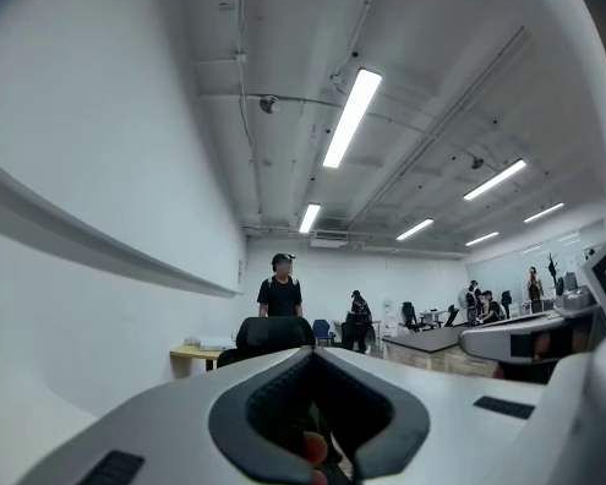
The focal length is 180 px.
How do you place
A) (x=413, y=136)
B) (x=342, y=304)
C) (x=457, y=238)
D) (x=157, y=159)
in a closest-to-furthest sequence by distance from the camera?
1. (x=157, y=159)
2. (x=413, y=136)
3. (x=342, y=304)
4. (x=457, y=238)

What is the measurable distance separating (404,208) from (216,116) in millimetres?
4353

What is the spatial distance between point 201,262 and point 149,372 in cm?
119.0

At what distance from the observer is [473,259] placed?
507.8 cm

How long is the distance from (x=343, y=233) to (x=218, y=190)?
3.112 m

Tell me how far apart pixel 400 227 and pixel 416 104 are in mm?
3941

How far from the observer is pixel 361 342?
2.517 meters

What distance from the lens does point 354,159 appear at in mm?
2760

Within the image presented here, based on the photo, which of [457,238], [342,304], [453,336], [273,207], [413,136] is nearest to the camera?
[453,336]

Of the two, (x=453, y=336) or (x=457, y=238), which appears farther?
(x=457, y=238)

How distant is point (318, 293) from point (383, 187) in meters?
2.910

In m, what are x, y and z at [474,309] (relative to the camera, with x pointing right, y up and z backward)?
(4.244, -1.567, -3.373)

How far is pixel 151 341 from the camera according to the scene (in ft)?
3.437

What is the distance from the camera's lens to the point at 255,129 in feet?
7.032

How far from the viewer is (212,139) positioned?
6.530 feet

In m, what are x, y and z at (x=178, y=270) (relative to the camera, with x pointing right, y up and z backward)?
(-1.072, -0.220, -1.402)

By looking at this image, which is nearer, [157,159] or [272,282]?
[157,159]

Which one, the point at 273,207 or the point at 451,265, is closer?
the point at 273,207

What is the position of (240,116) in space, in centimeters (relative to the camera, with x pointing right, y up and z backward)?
(-69.5, 141.6, -182.8)

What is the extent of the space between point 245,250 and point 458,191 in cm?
535.1

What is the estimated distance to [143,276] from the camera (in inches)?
42.37

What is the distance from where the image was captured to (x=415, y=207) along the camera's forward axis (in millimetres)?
4209

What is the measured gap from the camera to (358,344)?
2518 millimetres
